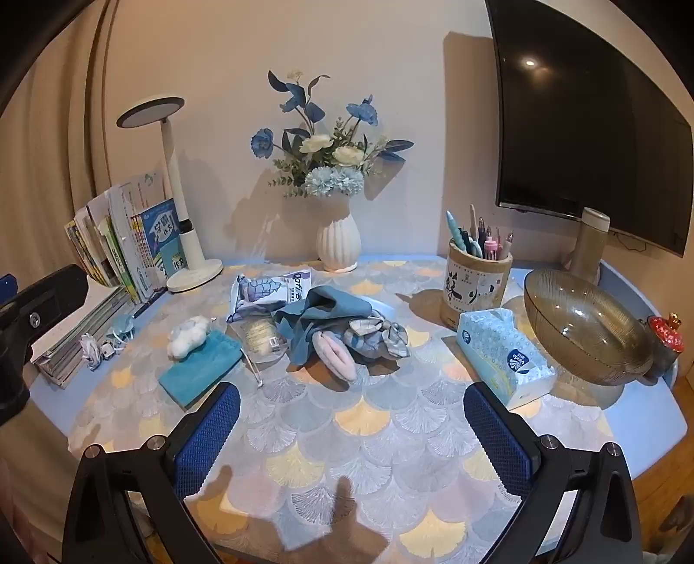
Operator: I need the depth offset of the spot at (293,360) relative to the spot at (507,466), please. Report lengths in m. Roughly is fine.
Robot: Roughly 0.25 meters farther from the camera.
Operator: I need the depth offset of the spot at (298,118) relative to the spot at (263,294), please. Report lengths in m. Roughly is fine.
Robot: Roughly 0.09 meters farther from the camera.
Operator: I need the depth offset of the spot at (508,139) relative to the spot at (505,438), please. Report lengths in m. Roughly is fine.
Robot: Roughly 0.30 meters farther from the camera.
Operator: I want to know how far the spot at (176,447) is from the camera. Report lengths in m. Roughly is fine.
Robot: I'd say 0.06 meters.
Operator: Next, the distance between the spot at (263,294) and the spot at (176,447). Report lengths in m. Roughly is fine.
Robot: Just about 0.32 meters.
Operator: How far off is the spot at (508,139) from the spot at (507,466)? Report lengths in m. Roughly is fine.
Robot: About 0.53 meters, straight-line.
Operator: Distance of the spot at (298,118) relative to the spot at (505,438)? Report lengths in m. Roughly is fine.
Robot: About 0.61 meters apart.
